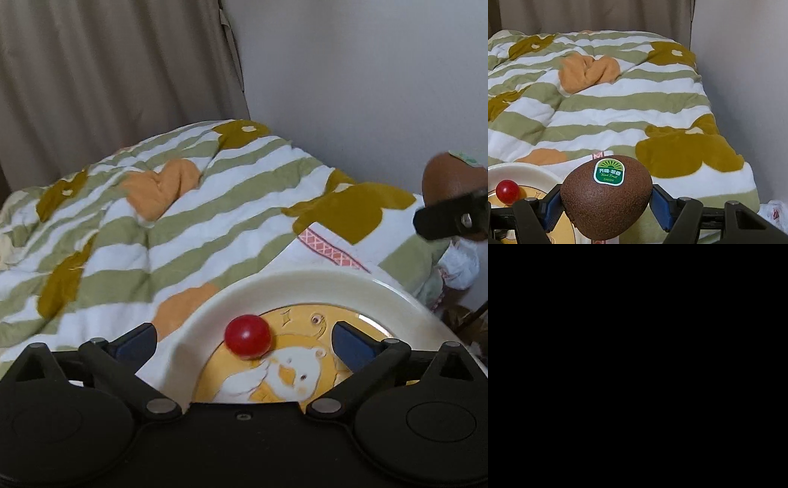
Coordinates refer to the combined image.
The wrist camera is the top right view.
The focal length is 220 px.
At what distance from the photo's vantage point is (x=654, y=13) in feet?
3.933

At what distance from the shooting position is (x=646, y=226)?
355 mm

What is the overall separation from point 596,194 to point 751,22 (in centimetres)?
75.0

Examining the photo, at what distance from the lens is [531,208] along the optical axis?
8.7 centimetres

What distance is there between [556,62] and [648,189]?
80.0 centimetres

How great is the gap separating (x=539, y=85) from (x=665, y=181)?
0.489 m

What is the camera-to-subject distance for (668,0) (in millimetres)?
1126

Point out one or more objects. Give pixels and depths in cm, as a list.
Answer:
- kiwi [606,200]: 10.9 cm

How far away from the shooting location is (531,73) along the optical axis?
756 millimetres

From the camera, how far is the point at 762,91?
62.7 cm

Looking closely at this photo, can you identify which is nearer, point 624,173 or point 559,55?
point 624,173

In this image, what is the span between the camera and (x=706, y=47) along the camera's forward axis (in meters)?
0.986

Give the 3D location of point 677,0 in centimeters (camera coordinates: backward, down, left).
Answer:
(-109.4, -67.4, -23.9)

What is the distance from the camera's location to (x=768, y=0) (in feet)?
1.653

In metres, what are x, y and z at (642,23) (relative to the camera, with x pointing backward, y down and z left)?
(-1.239, -0.591, -0.046)

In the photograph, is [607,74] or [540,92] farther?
[607,74]

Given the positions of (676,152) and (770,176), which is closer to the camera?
(676,152)

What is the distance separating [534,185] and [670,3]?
1.216 m
